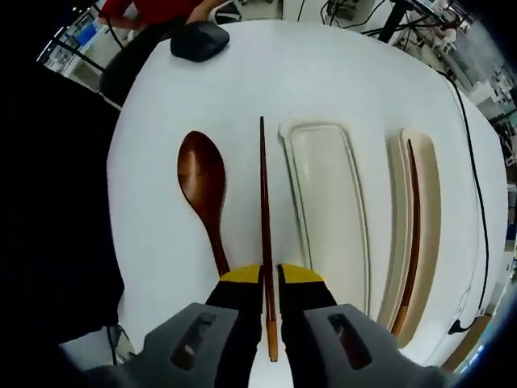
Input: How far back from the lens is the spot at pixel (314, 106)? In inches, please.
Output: About 5.4 in.
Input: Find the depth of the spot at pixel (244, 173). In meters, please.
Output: About 0.132 m from the camera.
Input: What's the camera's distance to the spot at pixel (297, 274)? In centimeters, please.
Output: The spot at pixel (297, 274) sits about 9.4 cm away.
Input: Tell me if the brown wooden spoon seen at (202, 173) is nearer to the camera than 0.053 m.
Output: No
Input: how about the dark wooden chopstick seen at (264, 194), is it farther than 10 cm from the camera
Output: Yes
